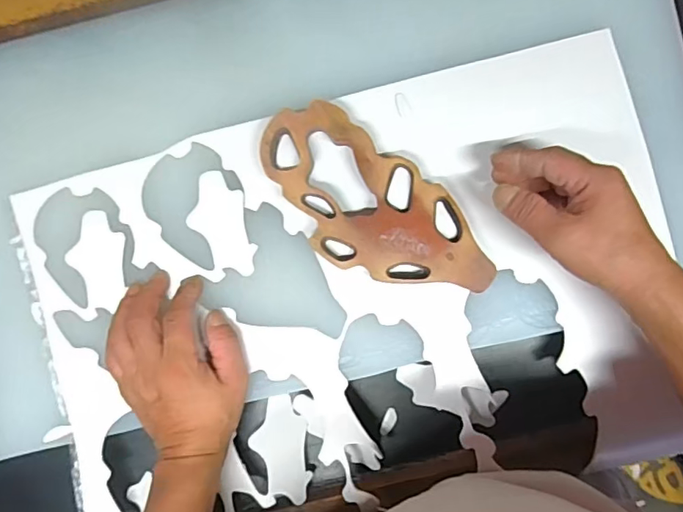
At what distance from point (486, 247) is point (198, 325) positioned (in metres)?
0.27

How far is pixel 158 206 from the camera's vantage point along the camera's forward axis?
1.586 ft

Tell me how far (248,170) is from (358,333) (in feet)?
0.58

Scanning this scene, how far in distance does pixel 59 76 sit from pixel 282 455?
1.283ft

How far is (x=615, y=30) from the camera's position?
0.47 meters

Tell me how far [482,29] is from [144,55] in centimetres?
31.2

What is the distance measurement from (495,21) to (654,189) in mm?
214

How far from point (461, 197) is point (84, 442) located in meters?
0.41

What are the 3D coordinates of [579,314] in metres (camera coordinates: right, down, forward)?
(0.218, 0.053, 0.472)

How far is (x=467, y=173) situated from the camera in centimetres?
46.8

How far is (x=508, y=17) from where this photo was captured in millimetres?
483

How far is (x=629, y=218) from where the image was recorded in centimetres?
35.9

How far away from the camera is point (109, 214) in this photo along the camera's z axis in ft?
1.59

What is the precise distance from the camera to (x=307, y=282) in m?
0.48

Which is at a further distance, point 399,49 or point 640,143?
point 399,49

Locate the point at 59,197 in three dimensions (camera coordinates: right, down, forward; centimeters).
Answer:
(-25.4, -5.3, 48.7)

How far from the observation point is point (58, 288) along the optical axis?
49.5 cm

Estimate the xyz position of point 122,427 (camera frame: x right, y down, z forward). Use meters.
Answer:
(-0.201, 0.158, 0.498)

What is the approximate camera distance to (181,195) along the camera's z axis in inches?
18.93
